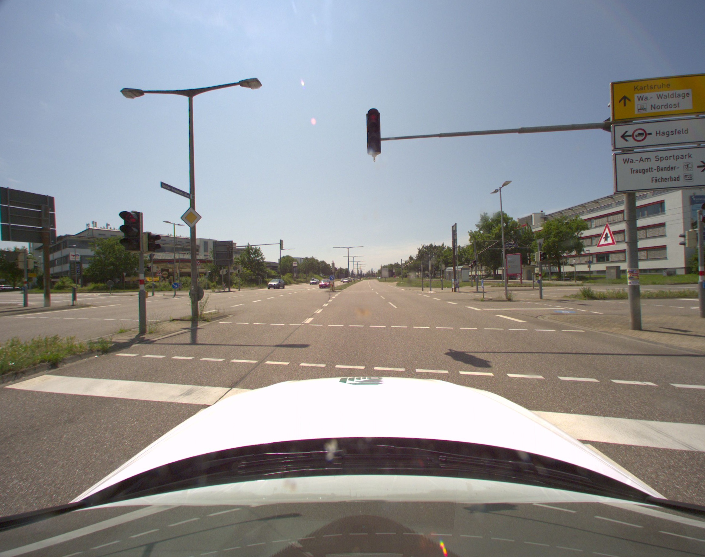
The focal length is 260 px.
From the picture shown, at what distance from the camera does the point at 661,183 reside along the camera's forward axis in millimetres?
7003

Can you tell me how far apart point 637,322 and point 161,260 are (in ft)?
211

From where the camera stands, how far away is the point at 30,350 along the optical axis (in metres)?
4.99

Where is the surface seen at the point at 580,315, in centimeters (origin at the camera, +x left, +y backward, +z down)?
(-820, -969, 142)

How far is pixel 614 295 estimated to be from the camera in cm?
1542

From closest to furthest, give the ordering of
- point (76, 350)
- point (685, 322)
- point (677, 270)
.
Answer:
1. point (76, 350)
2. point (685, 322)
3. point (677, 270)

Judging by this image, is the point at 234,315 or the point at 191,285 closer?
the point at 234,315

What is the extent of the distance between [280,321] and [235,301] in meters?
10.9

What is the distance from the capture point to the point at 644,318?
8.70 m

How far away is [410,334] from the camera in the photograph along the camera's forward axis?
23.1 ft

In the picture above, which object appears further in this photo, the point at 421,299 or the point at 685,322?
the point at 421,299

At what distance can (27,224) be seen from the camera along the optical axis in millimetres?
15431

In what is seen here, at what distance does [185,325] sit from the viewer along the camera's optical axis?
8888mm

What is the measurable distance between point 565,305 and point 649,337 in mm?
7249

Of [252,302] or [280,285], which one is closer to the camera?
[252,302]

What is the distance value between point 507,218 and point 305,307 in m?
57.5

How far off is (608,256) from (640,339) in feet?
177

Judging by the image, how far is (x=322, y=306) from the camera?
14.8 m

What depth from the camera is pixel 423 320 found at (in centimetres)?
936

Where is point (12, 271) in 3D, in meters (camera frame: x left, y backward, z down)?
(79.95, -61.11, -1.14)

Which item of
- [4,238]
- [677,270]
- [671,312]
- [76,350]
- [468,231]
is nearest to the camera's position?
[76,350]

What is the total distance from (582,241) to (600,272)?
8.95m

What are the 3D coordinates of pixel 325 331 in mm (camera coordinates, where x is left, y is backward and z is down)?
(903, -7550, 1552)
